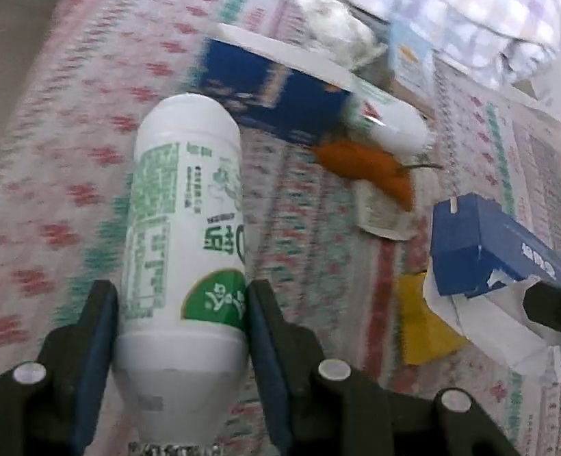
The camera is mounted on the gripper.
Prompt: Work out how far the surface at (x=115, y=235) is from the camera's viewpoint. Round it.
Response: 8 inches

Prompt: Work out how far the surface at (x=267, y=233) is from the camera's viewpoint. Round it.
Response: 9 inches

Prompt: Work out how far the surface at (x=521, y=309) is from the camera's viewpoint. Round it.
Response: 6 inches

